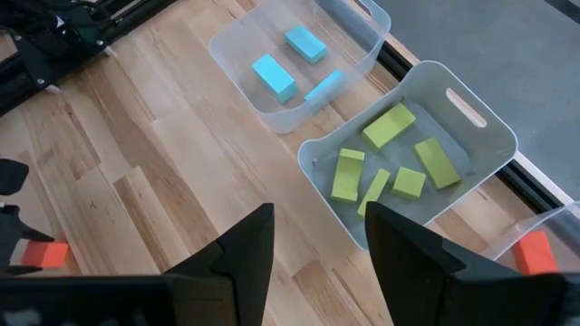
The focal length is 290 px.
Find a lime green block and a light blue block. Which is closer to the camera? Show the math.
Lime green block: at (393, 122), depth ≈ 36.7 cm
Light blue block: at (303, 41), depth ≈ 42.3 cm
Depths: 36.7 < 42.3
Answer: lime green block
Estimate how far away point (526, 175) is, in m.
0.34
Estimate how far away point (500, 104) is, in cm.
125.1
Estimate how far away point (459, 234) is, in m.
0.35
